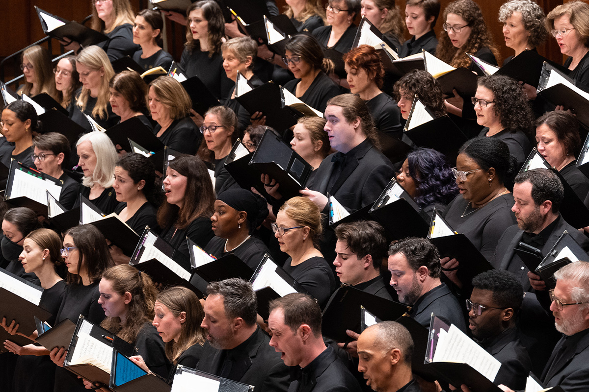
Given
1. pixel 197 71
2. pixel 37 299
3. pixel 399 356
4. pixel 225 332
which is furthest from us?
pixel 197 71

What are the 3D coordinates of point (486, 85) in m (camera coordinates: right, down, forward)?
(0.91, -0.53, 7.37)

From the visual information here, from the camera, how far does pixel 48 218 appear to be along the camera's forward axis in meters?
8.88

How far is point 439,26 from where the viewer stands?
41.8 feet

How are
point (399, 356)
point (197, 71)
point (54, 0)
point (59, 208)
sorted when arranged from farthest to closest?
1. point (54, 0)
2. point (197, 71)
3. point (59, 208)
4. point (399, 356)

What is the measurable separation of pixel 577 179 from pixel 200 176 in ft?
7.84

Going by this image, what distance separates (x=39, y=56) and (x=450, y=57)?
13.9 ft

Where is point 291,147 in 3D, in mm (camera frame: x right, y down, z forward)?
(-17, -265, 8453)

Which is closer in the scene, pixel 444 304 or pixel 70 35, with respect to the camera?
pixel 444 304

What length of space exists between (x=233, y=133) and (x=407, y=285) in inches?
144

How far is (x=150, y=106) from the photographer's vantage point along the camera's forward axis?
392 inches

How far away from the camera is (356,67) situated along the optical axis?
8.64 metres

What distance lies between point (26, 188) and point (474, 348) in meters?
5.17

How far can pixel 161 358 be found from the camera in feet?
21.4

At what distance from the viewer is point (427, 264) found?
581 centimetres

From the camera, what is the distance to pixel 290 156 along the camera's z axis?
25.6ft

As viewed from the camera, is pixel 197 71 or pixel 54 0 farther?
pixel 54 0

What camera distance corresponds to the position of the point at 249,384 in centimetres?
573

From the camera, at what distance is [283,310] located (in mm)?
5547

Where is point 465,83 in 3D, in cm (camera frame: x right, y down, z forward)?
(91, -60, 833)

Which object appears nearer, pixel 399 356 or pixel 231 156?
pixel 399 356

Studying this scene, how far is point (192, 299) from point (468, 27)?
339 cm

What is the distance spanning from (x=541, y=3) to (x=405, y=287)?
5977mm
